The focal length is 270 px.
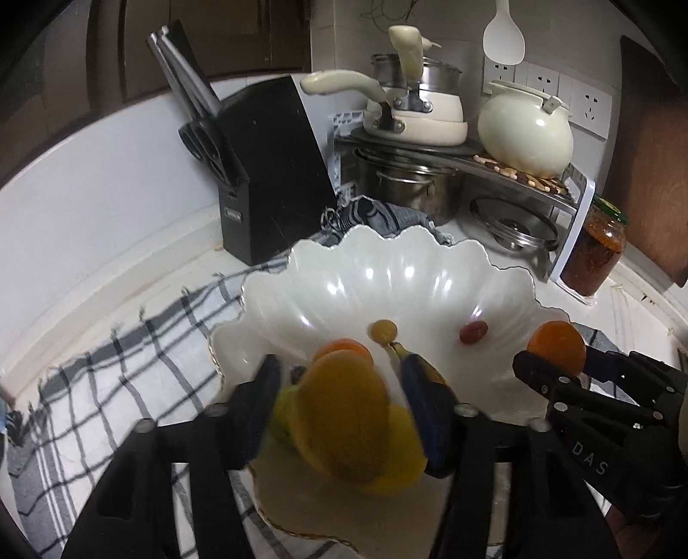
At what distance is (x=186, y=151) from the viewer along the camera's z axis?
10.92 inches

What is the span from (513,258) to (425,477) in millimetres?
349

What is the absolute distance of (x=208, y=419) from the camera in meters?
0.067

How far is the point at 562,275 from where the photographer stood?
1.009ft

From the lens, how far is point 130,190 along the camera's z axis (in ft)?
0.797

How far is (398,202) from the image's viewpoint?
0.376 m

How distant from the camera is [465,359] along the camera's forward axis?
8.65 inches

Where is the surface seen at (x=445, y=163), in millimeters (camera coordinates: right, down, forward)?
(141, -174, 307)

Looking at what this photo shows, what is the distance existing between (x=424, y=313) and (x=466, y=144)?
29.3 centimetres

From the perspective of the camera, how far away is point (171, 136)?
248 millimetres

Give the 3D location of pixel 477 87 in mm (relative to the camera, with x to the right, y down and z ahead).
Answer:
(260, -390, 338)

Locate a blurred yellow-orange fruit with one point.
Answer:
(344, 422)

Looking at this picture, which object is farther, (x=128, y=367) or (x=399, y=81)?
(x=399, y=81)

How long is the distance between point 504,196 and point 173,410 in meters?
0.592

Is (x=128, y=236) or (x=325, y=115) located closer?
(x=128, y=236)

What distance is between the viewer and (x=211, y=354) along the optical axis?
15.6 centimetres

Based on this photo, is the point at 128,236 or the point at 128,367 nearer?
the point at 128,367

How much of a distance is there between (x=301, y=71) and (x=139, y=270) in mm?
465
